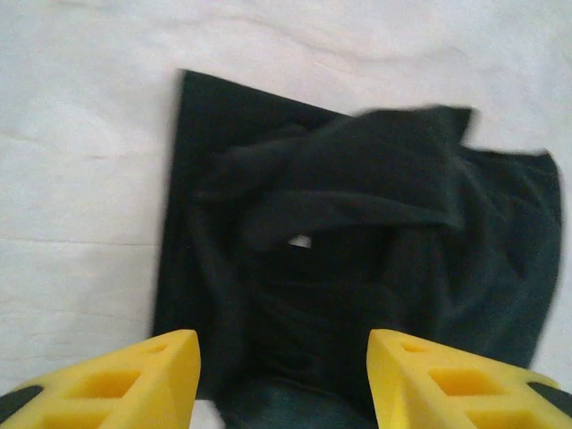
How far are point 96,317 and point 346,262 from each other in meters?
0.141

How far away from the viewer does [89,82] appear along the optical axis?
19.7cm

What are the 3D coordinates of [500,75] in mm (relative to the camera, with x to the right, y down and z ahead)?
(218, -139, 344)

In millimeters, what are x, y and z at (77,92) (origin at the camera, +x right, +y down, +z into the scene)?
(-114, -69, 195)

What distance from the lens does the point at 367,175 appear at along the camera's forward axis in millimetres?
168

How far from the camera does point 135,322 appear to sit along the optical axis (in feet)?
0.640

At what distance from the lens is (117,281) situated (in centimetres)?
19.4

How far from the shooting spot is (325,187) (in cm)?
16.7

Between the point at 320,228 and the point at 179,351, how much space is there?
3.49 inches

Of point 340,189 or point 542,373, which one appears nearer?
point 340,189

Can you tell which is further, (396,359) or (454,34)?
(454,34)

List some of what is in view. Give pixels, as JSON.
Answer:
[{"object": "dark fabric", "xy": [357, 232]}]

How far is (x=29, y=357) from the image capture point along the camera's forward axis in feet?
0.573

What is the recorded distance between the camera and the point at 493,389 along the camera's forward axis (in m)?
0.063

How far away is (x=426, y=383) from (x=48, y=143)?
8.16 inches

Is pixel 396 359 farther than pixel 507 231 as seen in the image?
No

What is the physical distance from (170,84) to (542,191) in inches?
11.13

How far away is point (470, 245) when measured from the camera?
0.226 metres
